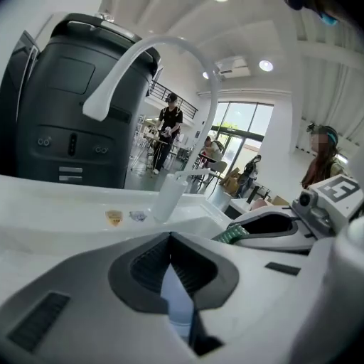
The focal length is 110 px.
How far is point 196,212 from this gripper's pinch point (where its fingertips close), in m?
0.288

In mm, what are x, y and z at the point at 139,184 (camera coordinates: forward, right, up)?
(1525, -635, -50)

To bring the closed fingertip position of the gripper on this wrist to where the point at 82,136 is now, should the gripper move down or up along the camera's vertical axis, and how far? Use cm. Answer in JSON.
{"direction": "up", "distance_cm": 22.7}

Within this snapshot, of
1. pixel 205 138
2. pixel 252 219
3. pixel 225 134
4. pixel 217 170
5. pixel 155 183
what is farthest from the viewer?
pixel 225 134

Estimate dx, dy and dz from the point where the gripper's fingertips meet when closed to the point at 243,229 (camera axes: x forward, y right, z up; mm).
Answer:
(5, 81, -5)

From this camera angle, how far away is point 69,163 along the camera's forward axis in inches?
11.24

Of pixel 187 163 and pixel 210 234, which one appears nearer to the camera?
pixel 187 163

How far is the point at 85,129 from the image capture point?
0.283 m

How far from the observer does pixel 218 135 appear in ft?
17.838

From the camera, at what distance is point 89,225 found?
0.499 ft

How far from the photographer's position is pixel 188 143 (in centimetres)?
603.6

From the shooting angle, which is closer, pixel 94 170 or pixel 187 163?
pixel 187 163

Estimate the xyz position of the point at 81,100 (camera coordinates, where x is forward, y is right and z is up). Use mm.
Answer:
(220, -346, 294)

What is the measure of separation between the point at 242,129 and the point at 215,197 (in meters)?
4.094

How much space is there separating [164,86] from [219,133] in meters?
3.842

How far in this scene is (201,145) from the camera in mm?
236

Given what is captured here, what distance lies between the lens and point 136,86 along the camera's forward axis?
13.48 inches

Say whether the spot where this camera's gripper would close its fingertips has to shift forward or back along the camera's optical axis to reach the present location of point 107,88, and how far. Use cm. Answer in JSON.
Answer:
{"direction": "back", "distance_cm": 3.5}

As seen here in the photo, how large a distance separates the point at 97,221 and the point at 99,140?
35.0 cm

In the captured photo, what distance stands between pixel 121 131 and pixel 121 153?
0.101 m

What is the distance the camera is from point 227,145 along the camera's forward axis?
16.669 feet

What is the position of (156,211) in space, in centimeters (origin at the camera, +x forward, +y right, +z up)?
(26.2, -6.5, -7.6)

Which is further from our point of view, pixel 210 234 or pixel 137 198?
pixel 210 234

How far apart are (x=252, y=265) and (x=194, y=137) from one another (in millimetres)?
6502

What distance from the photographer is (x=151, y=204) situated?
300 mm

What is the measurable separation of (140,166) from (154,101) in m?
4.546

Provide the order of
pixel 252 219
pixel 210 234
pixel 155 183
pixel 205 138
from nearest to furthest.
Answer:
pixel 252 219
pixel 205 138
pixel 210 234
pixel 155 183
